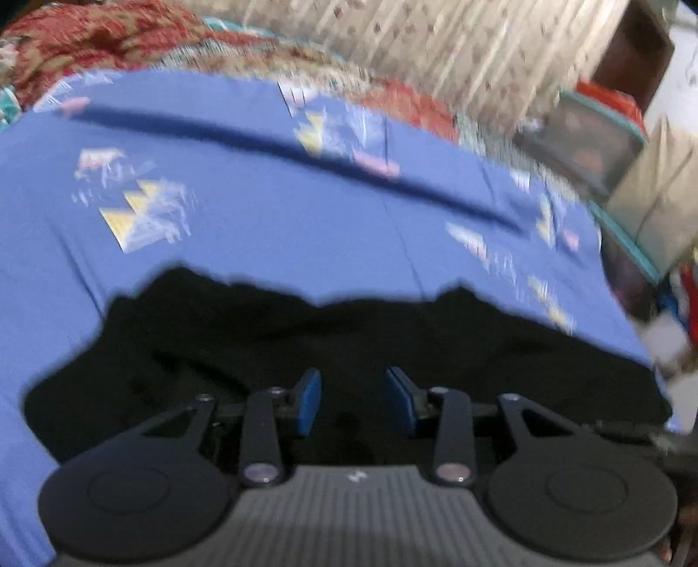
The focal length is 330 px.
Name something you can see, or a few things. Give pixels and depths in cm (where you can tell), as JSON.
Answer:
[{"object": "blue patterned bedsheet", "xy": [261, 209], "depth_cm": 36.1}, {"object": "red patterned blanket", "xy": [87, 39]}, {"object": "pale curtain", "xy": [436, 44], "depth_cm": 99.7}, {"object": "dark box", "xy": [585, 144], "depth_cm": 95.7}]

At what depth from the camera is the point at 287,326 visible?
0.221 meters

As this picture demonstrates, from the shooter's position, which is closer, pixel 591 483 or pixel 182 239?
pixel 591 483

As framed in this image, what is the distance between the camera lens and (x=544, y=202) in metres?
0.722

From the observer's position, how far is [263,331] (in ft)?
0.688

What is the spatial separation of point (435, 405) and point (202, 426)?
7.1cm

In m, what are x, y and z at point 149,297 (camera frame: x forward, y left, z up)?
(0.176, 0.130, 0.002)

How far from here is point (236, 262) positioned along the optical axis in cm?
28.2

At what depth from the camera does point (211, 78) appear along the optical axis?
46.4cm

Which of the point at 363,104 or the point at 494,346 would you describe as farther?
the point at 363,104

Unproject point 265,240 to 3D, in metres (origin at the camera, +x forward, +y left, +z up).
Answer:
(0.322, 0.094, 0.062)

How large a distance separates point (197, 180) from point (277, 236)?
140mm

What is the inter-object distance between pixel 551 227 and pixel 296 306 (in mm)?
748

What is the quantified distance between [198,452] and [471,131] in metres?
0.976

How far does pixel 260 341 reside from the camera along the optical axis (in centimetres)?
20.1

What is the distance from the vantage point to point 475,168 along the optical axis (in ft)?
2.110

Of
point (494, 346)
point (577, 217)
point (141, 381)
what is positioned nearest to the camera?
point (141, 381)

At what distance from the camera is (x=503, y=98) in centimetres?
118.8
